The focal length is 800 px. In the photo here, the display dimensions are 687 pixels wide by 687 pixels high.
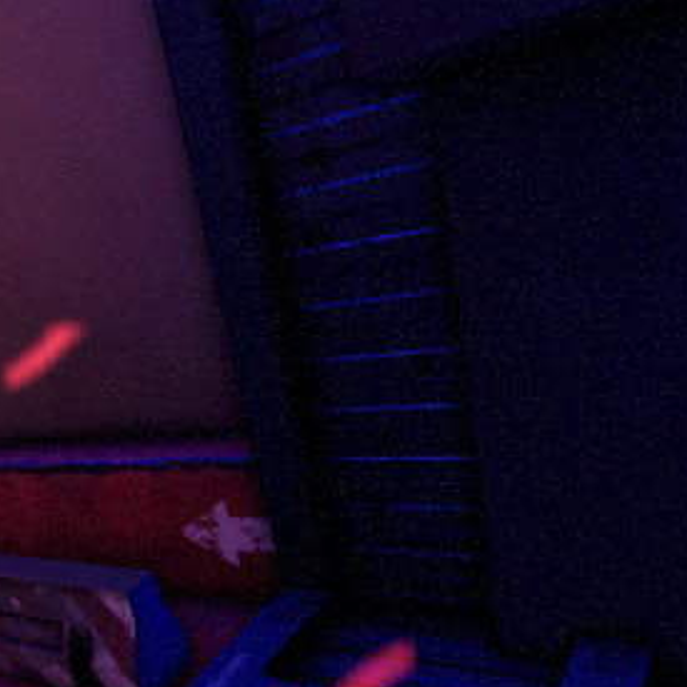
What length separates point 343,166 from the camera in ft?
16.8

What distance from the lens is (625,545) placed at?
466cm

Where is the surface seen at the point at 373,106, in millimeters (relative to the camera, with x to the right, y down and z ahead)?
(106, -1280, 4977)

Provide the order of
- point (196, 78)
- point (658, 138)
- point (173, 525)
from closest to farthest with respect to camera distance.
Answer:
point (658, 138) → point (196, 78) → point (173, 525)

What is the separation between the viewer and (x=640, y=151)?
418 centimetres

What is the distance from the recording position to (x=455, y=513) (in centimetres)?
542

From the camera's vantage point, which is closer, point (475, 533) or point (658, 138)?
point (658, 138)

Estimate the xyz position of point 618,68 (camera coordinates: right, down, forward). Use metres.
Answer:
(1.13, -1.14, 4.13)

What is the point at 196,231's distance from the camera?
6320mm

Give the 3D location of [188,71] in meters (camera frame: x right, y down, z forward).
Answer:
(-0.98, -1.60, 5.13)

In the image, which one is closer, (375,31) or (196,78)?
(375,31)

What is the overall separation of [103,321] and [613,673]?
186 inches

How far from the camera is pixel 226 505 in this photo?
6.21 meters

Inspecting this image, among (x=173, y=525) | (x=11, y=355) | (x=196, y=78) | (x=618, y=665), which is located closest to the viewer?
(x=618, y=665)

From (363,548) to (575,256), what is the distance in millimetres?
2529

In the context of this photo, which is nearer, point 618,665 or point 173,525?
point 618,665

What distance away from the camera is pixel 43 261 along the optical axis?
6.95m

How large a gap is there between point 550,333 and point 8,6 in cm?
484

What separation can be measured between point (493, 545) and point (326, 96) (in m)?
2.83

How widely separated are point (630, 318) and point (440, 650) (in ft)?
7.94

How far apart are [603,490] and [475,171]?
1822 mm

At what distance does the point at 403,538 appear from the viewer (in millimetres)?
5634

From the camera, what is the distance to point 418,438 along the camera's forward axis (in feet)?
17.7
